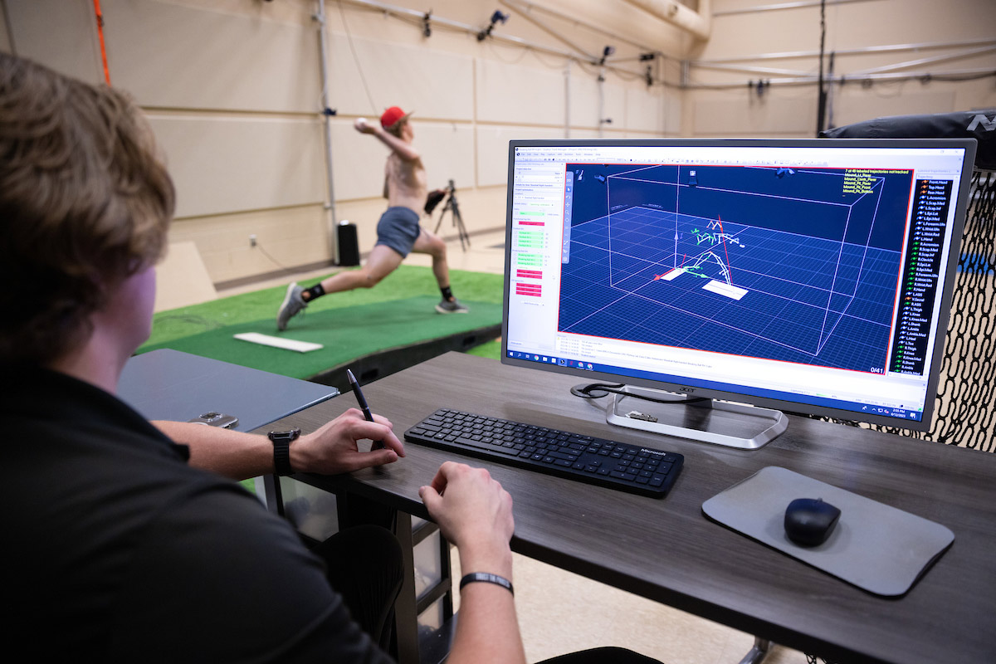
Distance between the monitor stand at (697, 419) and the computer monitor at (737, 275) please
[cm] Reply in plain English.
Best guess: 23.3cm.
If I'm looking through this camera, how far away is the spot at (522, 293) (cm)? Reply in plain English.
Roughly 133.7cm.
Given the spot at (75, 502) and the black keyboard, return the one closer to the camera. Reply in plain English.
The spot at (75, 502) is nearer the lens.
